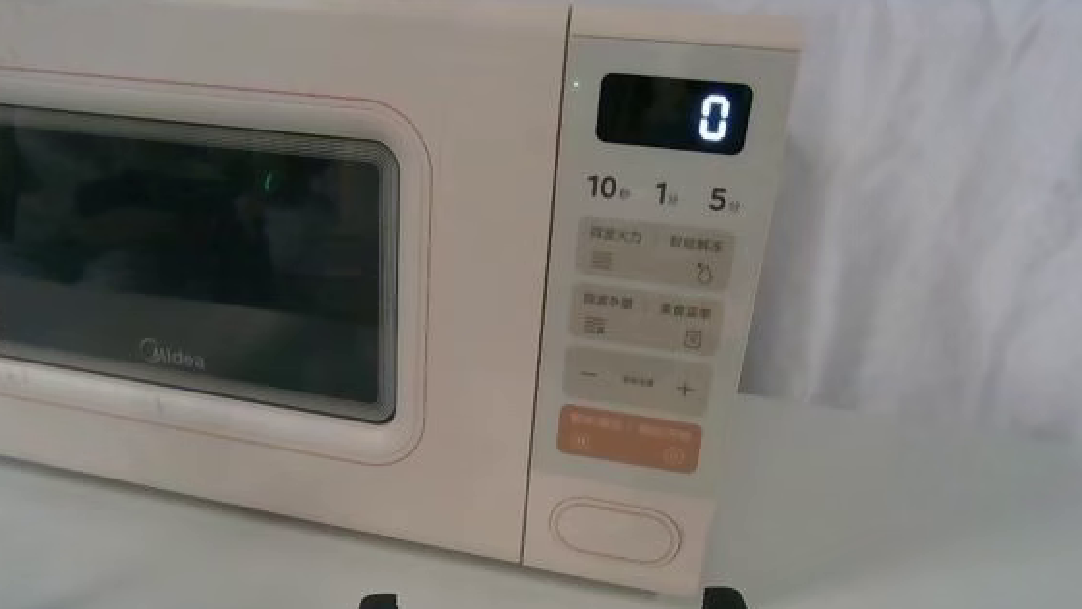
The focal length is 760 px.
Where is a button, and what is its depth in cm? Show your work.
Position in the image: (617, 532)
Edges: (549, 520), (681, 542)
Span in pixels = sqrt((681 - 549)^2 + (542 - 520)^2) = 134 px
Real span ≈ 5.8 cm
Distance = focal length * real span / span in pixels = 760 * 5.8 / 134 = 32.9 cm
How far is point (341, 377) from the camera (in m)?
0.347
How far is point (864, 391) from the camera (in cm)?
65.1
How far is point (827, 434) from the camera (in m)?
0.534
